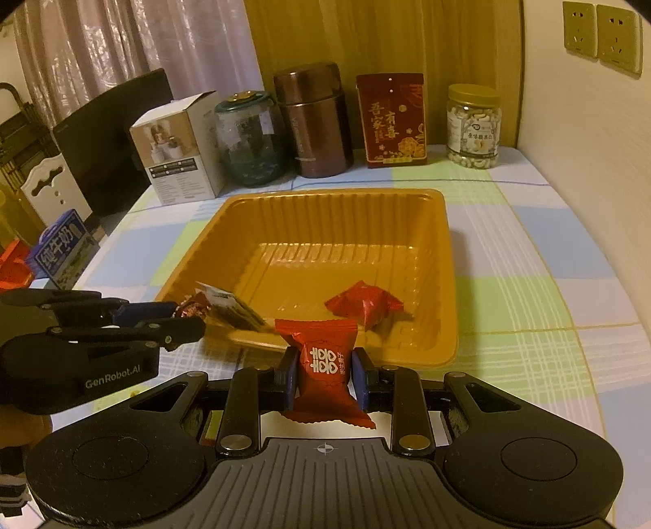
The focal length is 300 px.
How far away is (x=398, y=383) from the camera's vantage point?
85mm

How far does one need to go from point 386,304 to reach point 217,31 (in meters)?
1.473

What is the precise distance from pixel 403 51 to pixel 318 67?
6.73 inches

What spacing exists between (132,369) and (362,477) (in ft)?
0.394

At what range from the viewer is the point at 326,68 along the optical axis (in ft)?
1.280

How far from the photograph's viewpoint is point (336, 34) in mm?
404

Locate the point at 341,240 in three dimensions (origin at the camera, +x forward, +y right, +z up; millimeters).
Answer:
(374, 19, 50)

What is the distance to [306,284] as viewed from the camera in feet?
1.124

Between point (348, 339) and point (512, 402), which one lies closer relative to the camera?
point (512, 402)

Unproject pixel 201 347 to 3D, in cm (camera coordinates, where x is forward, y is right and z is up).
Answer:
(30.4, -13.5, -7.2)

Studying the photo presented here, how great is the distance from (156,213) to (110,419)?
0.589 meters

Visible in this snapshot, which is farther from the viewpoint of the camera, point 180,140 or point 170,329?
point 180,140

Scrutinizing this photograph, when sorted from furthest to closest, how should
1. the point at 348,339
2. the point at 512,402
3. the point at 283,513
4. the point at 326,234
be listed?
the point at 326,234 → the point at 348,339 → the point at 512,402 → the point at 283,513

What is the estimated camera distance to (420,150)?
0.472 metres

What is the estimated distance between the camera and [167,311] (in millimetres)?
209

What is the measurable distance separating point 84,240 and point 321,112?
84.8 centimetres

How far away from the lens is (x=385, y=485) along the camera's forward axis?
0.045 meters

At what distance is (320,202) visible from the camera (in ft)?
1.164

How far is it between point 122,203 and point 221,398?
0.959 meters

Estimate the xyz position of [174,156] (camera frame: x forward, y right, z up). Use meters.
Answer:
(0.460, -0.269, 0.222)

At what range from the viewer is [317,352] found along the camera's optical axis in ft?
0.423

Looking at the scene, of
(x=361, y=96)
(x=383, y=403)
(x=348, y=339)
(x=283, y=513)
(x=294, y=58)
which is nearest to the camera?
(x=283, y=513)
